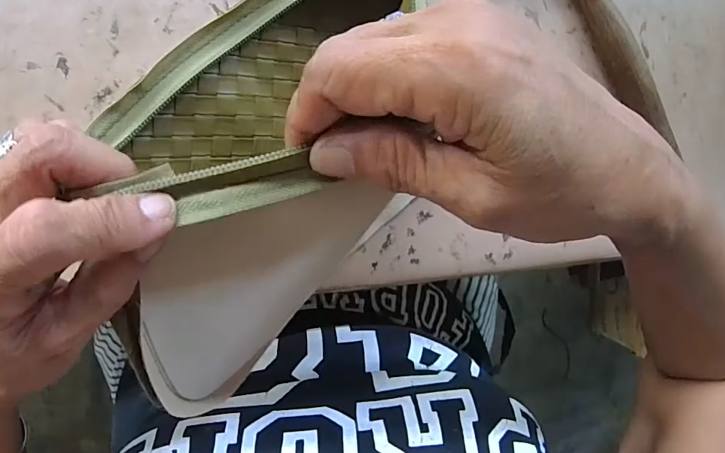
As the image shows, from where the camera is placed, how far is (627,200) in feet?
0.357

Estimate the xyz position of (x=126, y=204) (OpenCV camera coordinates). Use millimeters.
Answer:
(-60, -6, 108)

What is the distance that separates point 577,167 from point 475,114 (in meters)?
0.029

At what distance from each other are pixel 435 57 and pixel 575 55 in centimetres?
20.7

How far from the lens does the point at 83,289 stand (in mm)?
113

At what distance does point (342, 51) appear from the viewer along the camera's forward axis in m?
0.107

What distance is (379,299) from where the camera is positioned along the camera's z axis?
31.6 centimetres

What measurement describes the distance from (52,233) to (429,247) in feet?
0.630

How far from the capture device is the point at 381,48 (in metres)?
0.104

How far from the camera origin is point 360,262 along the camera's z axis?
0.239 meters

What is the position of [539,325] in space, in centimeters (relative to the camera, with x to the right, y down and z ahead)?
(48.4, 25.0, 115.7)

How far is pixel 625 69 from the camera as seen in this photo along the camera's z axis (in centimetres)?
23.7

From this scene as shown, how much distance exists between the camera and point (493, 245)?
0.254m

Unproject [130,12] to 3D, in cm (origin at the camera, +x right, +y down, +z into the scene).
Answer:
(-11.2, -11.4, 19.8)

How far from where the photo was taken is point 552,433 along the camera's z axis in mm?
1252
